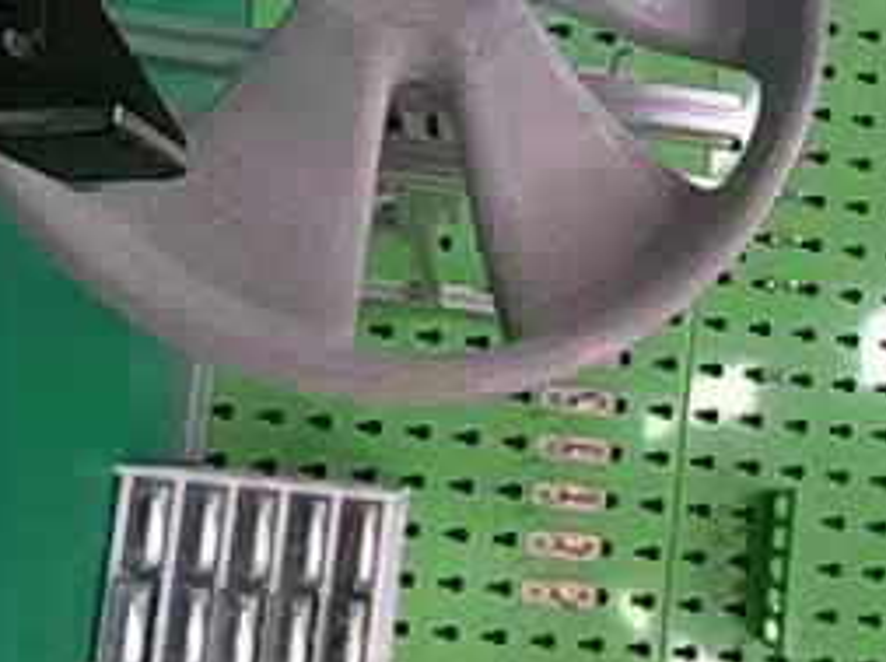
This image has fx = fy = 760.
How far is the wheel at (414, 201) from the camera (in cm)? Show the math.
Actual size ≈ 22.6 cm
Edge pixels: (15, 201), (772, 201)
Size in the image = 772 − 15 = 757 px
Depth = focal length × actual size / size in the image = 760 × 22.6 / 757 = 22.7 cm
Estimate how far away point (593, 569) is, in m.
0.788
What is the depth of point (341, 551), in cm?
62.4
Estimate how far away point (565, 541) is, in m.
0.786
